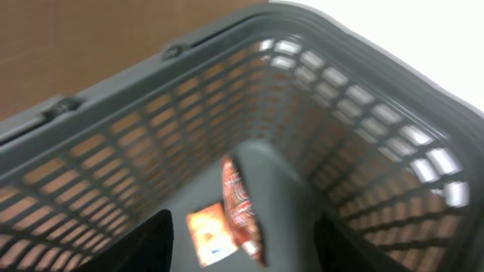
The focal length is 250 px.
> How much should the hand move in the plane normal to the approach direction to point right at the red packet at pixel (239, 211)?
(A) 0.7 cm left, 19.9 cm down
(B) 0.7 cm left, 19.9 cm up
A
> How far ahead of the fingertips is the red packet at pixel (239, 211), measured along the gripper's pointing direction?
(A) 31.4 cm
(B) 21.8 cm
B
